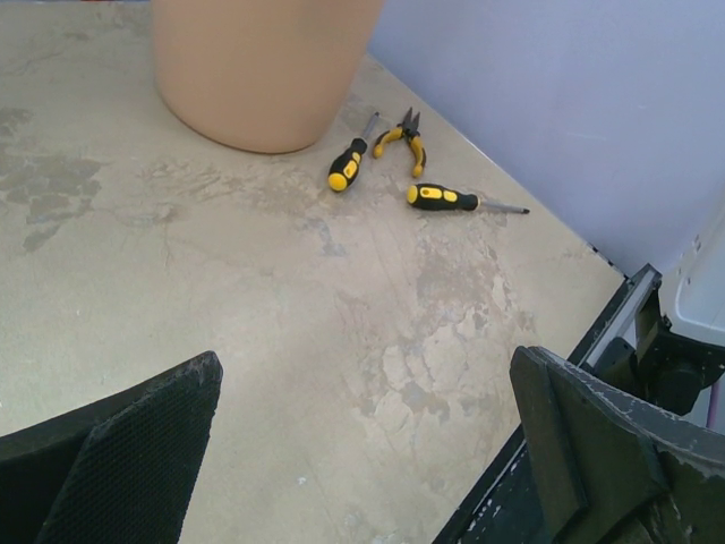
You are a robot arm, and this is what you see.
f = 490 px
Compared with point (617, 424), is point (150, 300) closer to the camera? No.
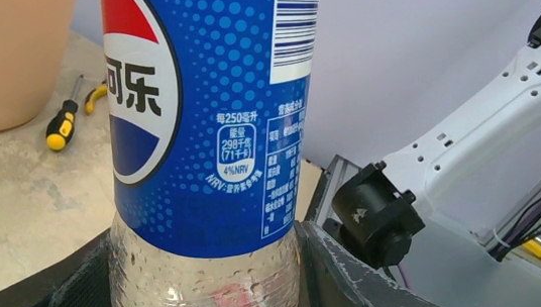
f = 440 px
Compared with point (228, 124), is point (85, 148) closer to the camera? No.
